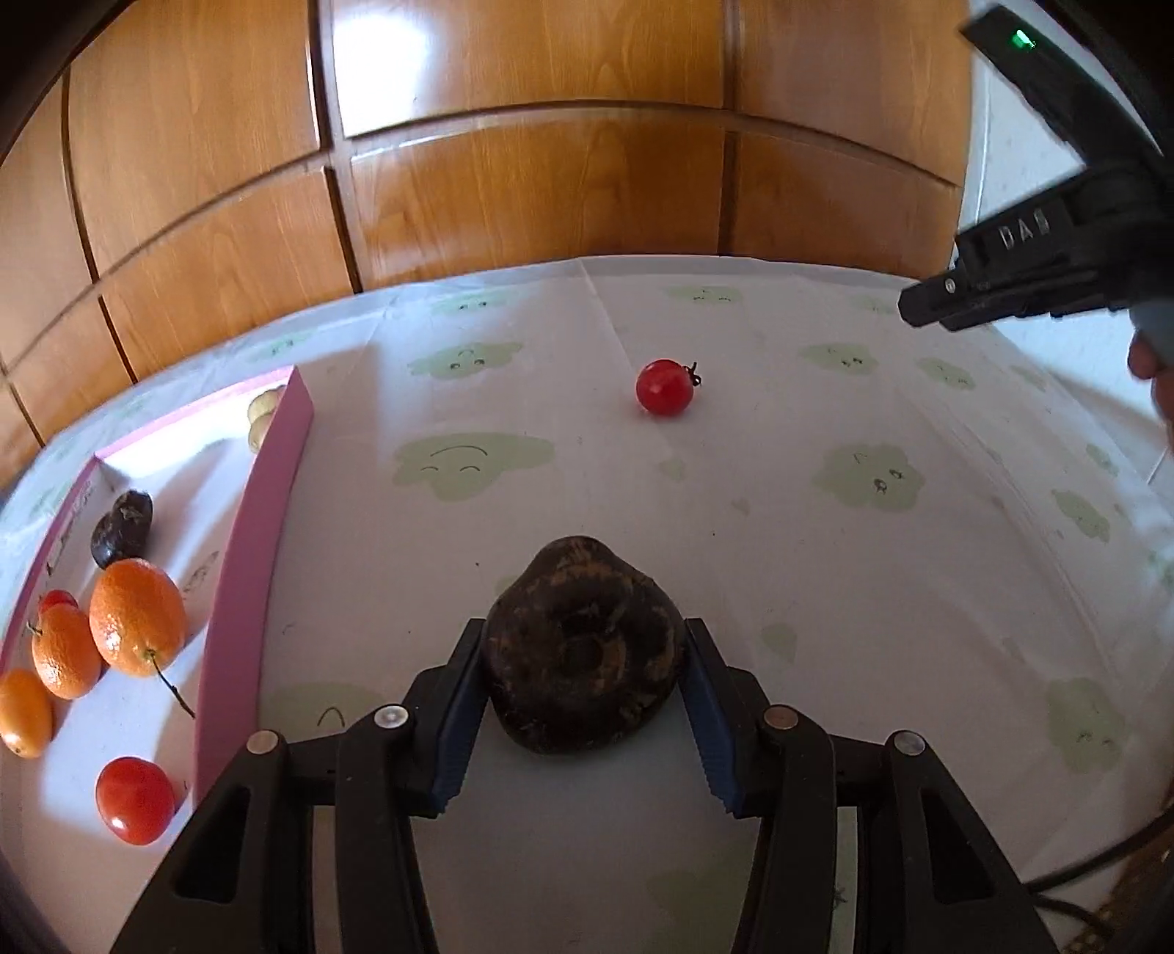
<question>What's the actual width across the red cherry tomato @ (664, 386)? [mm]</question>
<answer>about 26 mm</answer>
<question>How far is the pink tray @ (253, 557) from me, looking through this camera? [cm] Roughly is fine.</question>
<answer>about 12 cm</answer>
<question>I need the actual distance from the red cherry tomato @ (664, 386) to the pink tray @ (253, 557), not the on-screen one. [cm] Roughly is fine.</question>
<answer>about 18 cm</answer>
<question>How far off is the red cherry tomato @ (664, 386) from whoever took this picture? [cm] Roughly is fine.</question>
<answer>about 19 cm</answer>
